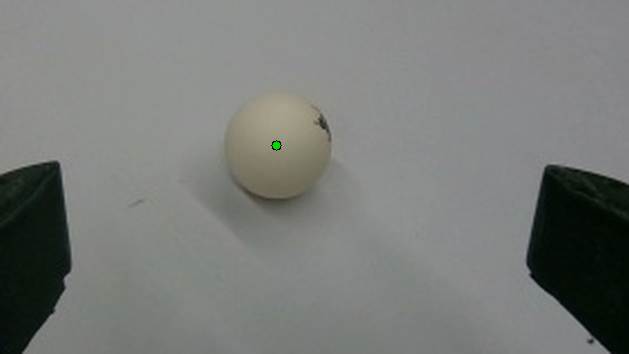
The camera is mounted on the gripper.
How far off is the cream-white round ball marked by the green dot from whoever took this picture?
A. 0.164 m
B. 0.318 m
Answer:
A
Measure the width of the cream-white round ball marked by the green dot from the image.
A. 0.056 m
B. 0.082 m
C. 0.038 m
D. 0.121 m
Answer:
C
